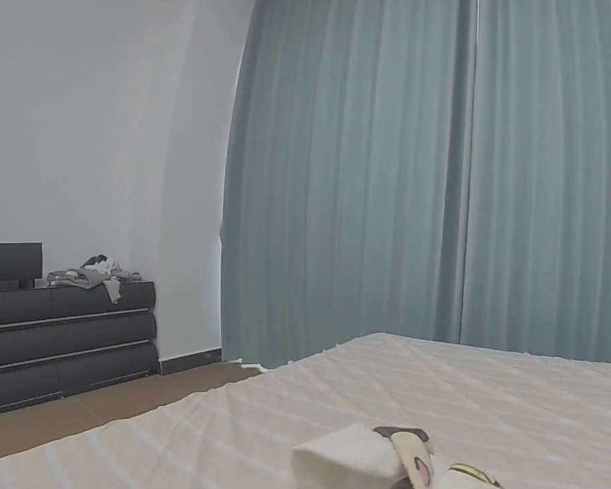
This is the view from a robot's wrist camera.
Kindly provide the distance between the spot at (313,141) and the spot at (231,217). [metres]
About 0.749 metres
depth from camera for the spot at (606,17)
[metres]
About 1.094 metres
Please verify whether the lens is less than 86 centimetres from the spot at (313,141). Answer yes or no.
No
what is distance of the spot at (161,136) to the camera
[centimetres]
About 217.8 centimetres
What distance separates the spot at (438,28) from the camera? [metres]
About 1.604 metres
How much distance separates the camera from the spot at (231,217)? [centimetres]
About 237.4 centimetres
